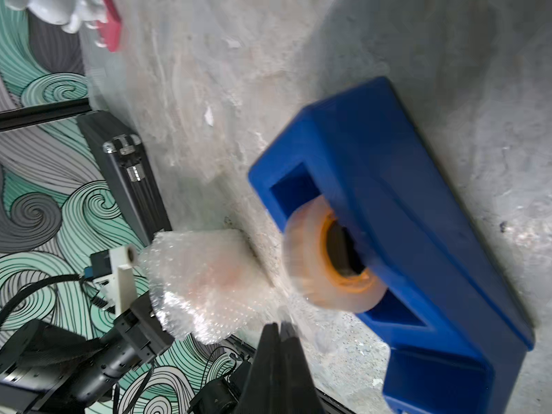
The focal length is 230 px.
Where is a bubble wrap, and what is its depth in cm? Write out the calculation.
Pixel: (211, 291)
Endpoints: (177, 232), (231, 334)
Size in pixels = √((231 − 177)² + (334 − 232)²) = 115 px
Physical size ≈ 12.8 cm
Distance = focal length × physical size ÷ size in pixels = 230 × 12.8 ÷ 115 = 25.6 cm
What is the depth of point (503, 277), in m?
0.116
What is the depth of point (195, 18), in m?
0.204
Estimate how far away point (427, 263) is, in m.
0.092
